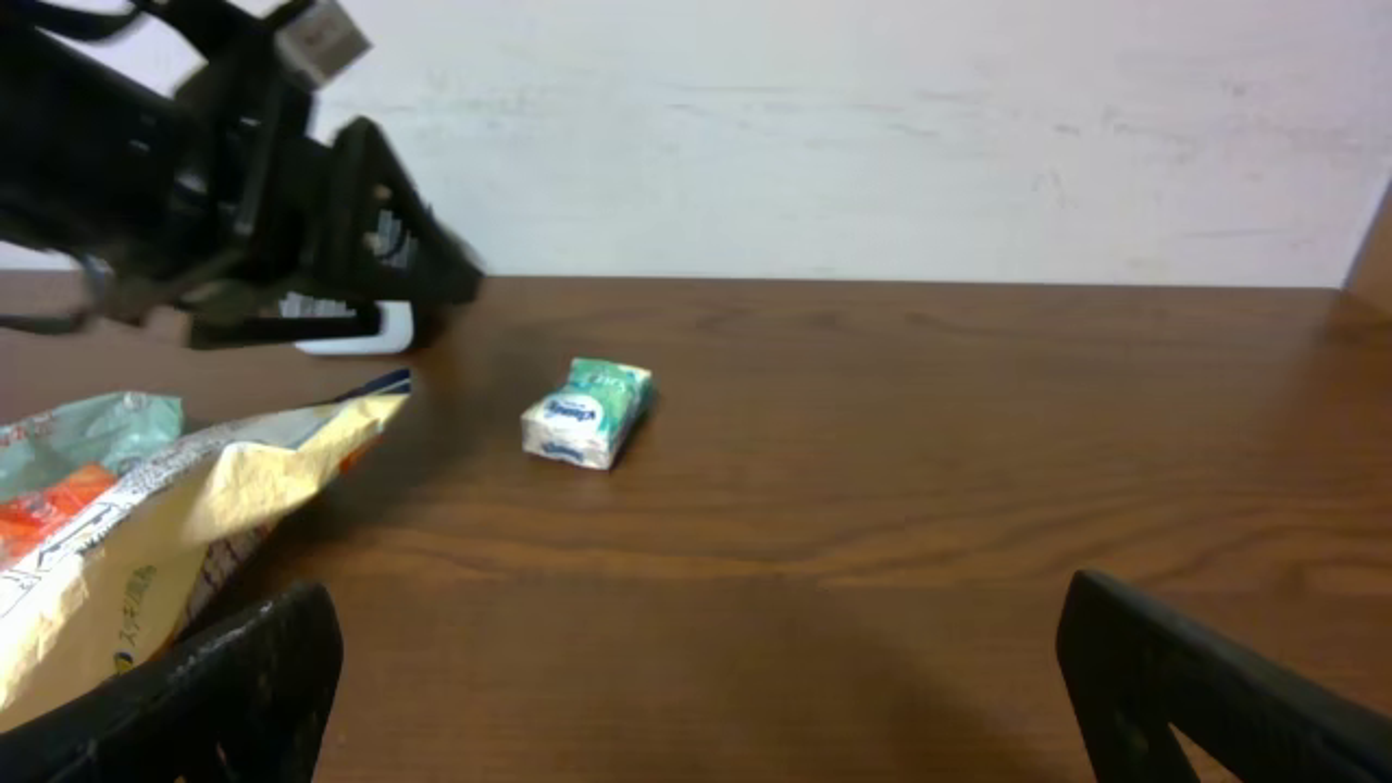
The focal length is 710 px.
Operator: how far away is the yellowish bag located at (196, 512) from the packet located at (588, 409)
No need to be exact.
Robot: 7 in
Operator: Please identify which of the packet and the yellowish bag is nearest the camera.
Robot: the yellowish bag
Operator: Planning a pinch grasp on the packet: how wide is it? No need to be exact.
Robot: 2 in
